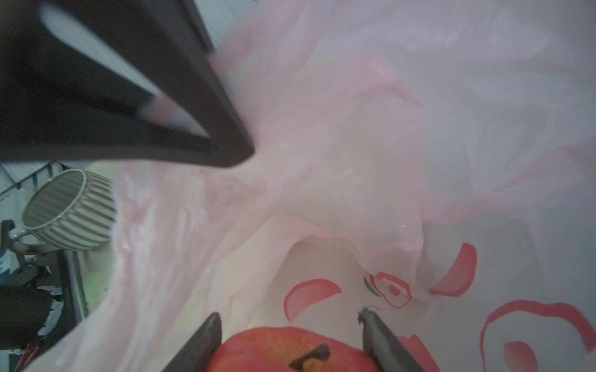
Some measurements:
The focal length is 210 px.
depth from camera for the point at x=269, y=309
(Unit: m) 0.227 m.
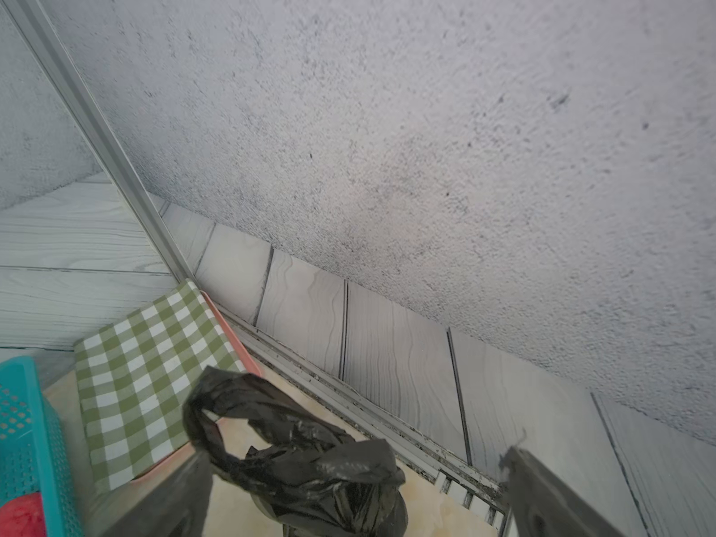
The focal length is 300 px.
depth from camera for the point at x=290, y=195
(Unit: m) 0.351 m.
